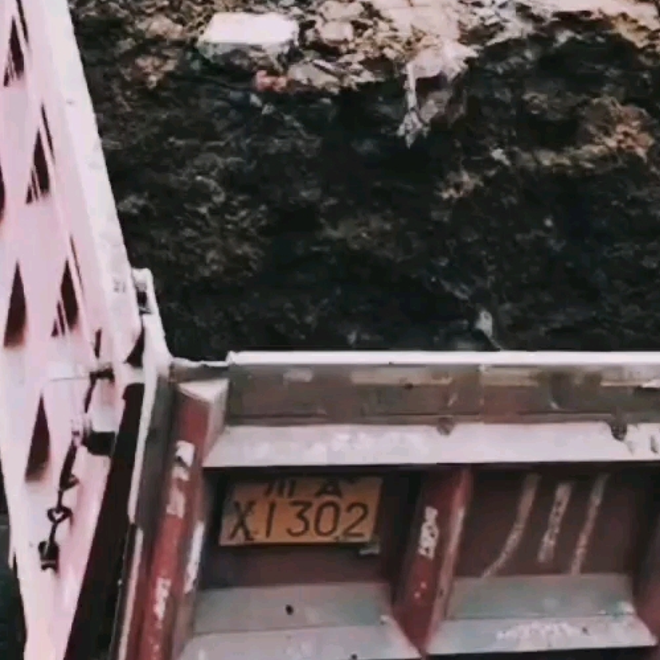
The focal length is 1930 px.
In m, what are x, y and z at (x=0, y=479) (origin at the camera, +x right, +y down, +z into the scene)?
(-0.95, 0.43, 5.52)

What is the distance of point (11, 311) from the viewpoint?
5322mm

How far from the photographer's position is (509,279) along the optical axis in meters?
5.57

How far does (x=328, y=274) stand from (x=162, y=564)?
1537 mm

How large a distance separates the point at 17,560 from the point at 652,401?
5.74 feet

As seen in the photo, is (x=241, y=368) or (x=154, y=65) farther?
(x=154, y=65)

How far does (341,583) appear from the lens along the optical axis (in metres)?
4.36

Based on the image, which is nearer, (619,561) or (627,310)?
(619,561)

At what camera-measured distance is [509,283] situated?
5571mm

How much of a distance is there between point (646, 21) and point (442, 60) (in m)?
0.66

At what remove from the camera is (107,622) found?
4.47 metres

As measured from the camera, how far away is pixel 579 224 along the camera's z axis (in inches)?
221

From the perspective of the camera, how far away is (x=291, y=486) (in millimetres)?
4190

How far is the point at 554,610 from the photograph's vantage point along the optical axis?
14.7 feet

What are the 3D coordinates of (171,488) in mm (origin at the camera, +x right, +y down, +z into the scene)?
(-333, 333, 4046)

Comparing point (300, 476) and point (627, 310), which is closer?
point (300, 476)

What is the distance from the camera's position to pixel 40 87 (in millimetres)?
4999

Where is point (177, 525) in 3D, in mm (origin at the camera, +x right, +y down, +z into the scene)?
(-321, 414, 4070)

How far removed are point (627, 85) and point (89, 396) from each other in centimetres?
205

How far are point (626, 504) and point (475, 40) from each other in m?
1.57

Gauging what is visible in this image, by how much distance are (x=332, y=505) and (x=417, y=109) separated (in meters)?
1.48
